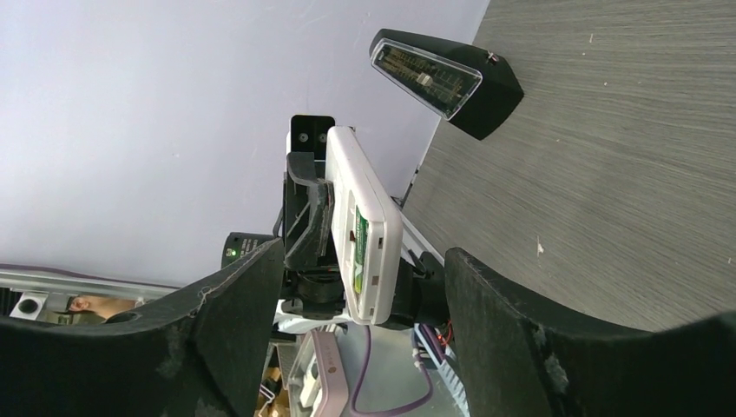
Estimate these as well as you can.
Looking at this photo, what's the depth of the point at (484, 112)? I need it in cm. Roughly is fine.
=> 51 cm from the camera.
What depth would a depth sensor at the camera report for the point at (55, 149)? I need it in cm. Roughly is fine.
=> Around 59 cm.
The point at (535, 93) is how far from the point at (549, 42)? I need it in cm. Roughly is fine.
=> My estimate is 7 cm.
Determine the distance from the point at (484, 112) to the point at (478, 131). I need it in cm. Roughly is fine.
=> About 4 cm.
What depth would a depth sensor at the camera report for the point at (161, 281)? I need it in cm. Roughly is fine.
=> The depth is 73 cm.
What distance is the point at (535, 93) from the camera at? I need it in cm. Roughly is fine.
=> The camera is 48 cm from the point at (535, 93).
